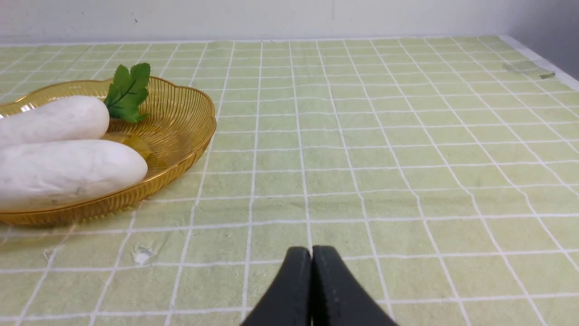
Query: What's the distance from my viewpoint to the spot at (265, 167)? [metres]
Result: 0.405 metres
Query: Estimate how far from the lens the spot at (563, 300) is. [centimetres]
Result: 27.4 centimetres
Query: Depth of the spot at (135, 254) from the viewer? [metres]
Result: 0.311 metres
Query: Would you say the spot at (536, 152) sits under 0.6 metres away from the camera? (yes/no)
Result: yes
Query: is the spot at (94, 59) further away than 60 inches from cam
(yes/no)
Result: no
